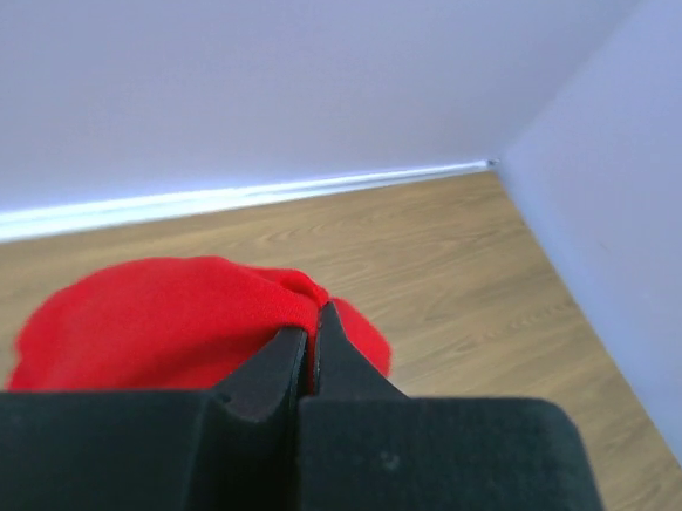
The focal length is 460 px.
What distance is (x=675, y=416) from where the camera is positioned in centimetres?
74.4

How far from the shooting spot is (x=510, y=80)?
723 millimetres

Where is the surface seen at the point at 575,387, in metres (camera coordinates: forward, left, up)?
(0.710, -0.363, -0.204)

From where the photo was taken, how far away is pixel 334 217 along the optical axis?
0.724m

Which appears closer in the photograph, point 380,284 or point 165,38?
point 165,38

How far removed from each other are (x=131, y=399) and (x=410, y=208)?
0.772 meters

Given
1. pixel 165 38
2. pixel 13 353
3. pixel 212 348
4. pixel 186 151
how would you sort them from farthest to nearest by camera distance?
1. pixel 186 151
2. pixel 13 353
3. pixel 165 38
4. pixel 212 348

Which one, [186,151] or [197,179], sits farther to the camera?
[197,179]

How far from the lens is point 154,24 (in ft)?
1.379

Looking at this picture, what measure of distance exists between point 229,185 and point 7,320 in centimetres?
32.5

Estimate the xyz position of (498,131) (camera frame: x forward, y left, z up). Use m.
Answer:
(0.857, -0.294, 0.231)

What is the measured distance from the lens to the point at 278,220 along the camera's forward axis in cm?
68.7

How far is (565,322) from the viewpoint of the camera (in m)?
0.771

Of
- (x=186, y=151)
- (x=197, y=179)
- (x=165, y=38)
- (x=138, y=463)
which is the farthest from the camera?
(x=197, y=179)

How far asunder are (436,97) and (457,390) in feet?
1.411

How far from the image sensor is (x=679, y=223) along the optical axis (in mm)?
685

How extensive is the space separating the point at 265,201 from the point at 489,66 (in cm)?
38.7

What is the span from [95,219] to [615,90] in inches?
31.48

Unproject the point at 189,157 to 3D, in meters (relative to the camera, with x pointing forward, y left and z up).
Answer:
(0.599, 0.200, 0.129)

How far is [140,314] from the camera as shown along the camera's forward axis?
0.143 metres

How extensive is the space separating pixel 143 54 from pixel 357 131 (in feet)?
1.088

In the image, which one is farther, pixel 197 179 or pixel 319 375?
pixel 197 179

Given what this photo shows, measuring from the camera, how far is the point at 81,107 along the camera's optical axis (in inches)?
18.46
